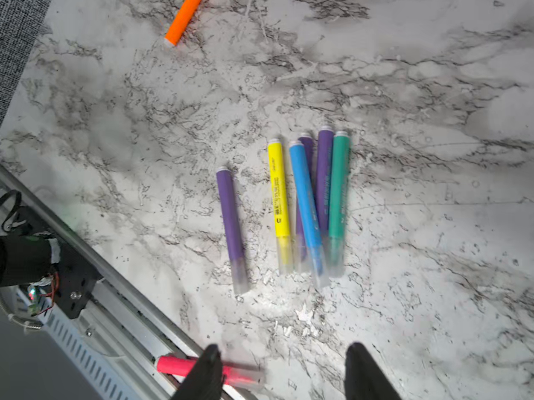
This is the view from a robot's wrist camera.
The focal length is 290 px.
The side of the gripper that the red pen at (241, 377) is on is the left.
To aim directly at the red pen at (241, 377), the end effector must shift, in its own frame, down.
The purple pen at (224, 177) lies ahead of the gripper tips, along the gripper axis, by 0.240 meters.
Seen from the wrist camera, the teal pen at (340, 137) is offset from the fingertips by 0.051 meters to the right.
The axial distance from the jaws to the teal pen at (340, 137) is 0.215 meters.
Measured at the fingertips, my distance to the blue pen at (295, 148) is 0.209 meters.
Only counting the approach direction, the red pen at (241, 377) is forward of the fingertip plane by 0.129 meters.
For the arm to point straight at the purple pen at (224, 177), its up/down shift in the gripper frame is 0.035 meters down.
